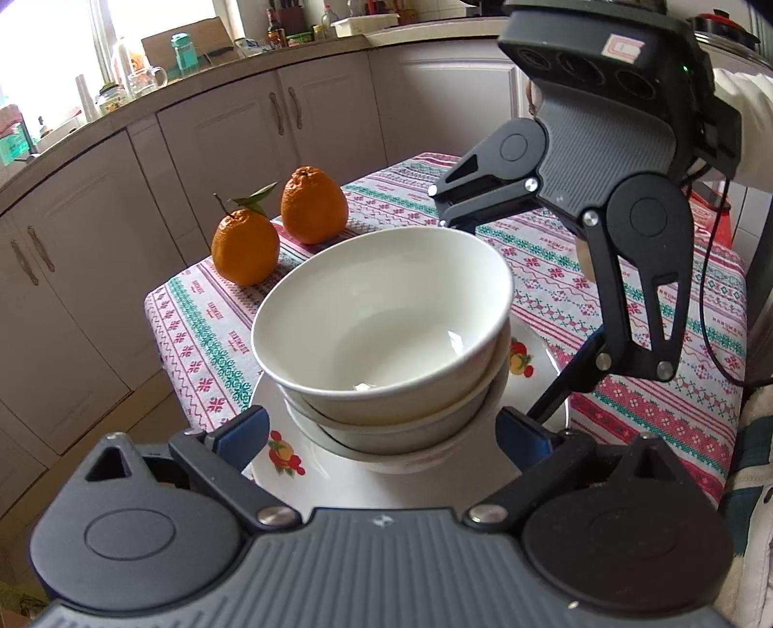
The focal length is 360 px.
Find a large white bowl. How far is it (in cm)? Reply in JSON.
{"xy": [385, 328], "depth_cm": 18.6}
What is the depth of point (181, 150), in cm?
76.8
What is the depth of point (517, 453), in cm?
11.4
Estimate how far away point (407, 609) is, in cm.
3.7
